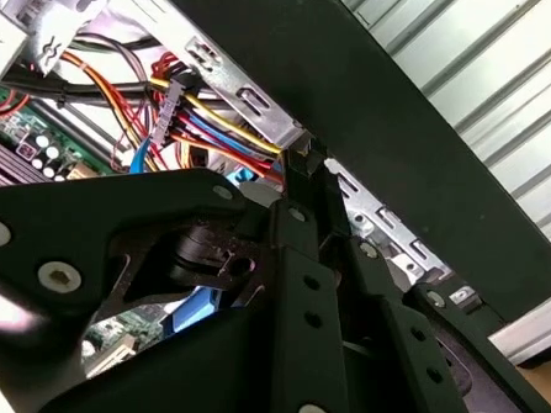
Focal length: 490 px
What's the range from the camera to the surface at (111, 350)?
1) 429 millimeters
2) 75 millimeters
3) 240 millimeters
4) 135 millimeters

1

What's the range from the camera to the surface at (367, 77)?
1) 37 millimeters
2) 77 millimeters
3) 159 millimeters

3

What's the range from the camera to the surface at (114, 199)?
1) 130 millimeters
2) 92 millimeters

2

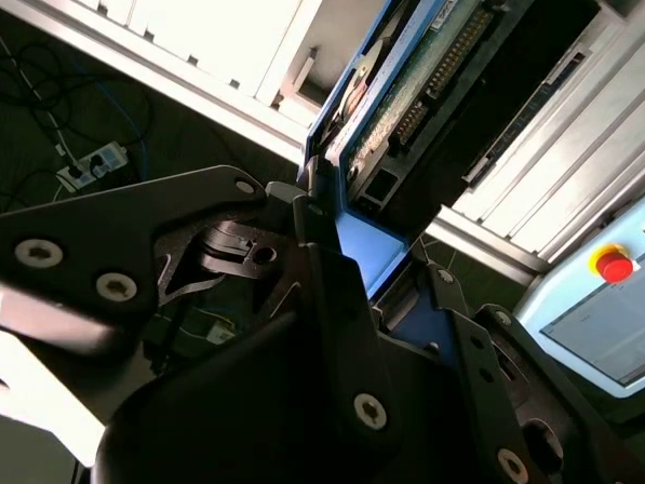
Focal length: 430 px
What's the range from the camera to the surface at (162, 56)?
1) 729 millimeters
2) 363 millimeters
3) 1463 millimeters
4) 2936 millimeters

2

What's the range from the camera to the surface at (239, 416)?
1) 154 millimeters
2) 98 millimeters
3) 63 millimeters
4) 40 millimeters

3

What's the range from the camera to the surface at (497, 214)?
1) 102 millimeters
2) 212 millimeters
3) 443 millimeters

3

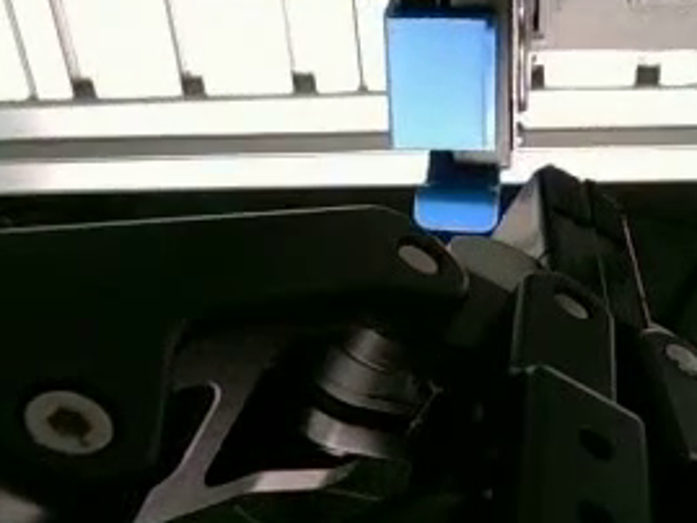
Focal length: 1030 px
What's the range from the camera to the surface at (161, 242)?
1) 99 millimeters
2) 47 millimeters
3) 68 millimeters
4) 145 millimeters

1

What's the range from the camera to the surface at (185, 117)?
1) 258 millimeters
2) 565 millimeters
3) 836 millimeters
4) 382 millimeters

4

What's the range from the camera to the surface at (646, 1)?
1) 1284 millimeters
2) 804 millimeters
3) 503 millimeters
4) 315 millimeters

4

